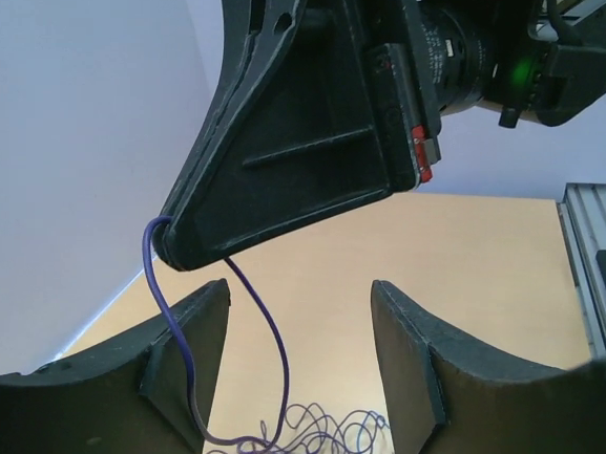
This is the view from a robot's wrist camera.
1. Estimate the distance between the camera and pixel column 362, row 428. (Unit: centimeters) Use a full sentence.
The picture puts pixel column 362, row 428 at a depth of 44.7 cm.
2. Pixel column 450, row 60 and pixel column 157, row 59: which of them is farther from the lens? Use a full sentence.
Between pixel column 450, row 60 and pixel column 157, row 59, the greater distance from the camera belongs to pixel column 157, row 59.
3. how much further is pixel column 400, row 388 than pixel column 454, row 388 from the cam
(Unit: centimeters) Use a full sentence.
With pixel column 454, row 388 set to zero depth, pixel column 400, row 388 sits at 3.7 cm.
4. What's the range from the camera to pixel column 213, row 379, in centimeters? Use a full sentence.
The camera sees pixel column 213, row 379 at a depth of 12.7 cm.
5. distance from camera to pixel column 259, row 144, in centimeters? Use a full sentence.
The camera is separated from pixel column 259, row 144 by 13.1 cm.
